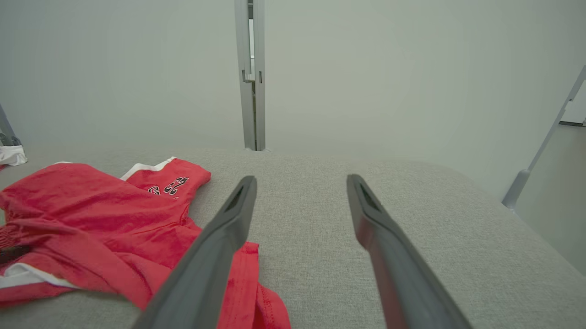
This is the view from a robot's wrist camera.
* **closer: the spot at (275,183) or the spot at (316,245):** spot at (316,245)
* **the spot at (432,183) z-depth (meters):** 0.418
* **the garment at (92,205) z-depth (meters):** 0.267
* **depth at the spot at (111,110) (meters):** 0.787
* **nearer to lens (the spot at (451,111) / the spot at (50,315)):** spot at (50,315)
